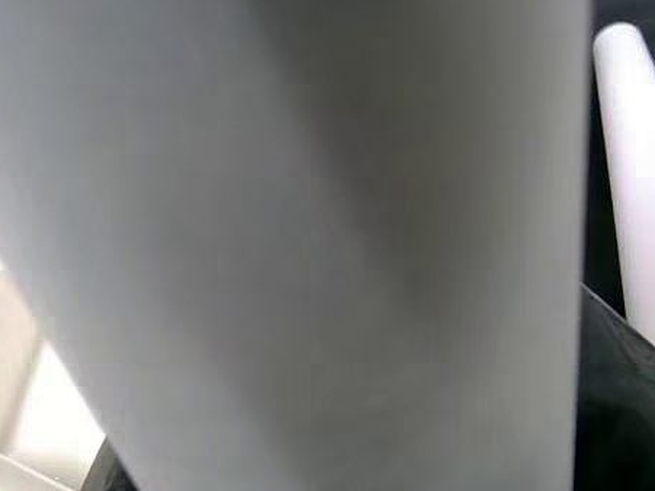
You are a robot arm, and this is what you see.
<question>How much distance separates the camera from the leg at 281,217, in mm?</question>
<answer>I'd estimate 50 millimeters.</answer>
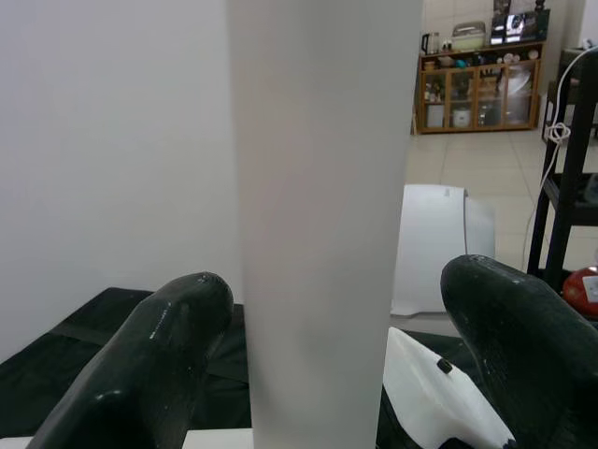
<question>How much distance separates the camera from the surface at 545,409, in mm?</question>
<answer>I'd estimate 65 millimeters.</answer>
